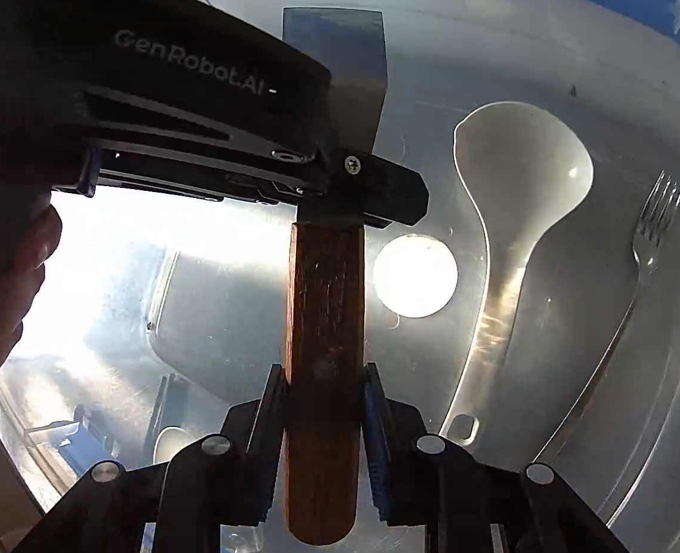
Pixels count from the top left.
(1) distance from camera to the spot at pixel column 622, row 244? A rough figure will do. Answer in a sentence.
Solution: The z-distance from the camera to the spot at pixel column 622, row 244 is 200 mm.
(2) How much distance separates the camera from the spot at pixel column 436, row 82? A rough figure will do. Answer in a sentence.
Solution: The spot at pixel column 436, row 82 has a depth from the camera of 256 mm.
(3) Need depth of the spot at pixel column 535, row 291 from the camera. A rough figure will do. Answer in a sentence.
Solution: Along the camera's viewing axis, the spot at pixel column 535, row 291 is 219 mm out.
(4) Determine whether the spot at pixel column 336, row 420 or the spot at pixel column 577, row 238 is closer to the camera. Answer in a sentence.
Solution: Between the spot at pixel column 336, row 420 and the spot at pixel column 577, row 238, the one closer to the camera is the spot at pixel column 336, row 420.
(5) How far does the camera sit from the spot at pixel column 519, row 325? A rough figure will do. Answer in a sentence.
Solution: The spot at pixel column 519, row 325 appears at a camera distance of 219 mm.
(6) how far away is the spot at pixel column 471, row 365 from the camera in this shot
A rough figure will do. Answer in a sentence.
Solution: Along the camera's viewing axis, the spot at pixel column 471, row 365 is 226 mm out.
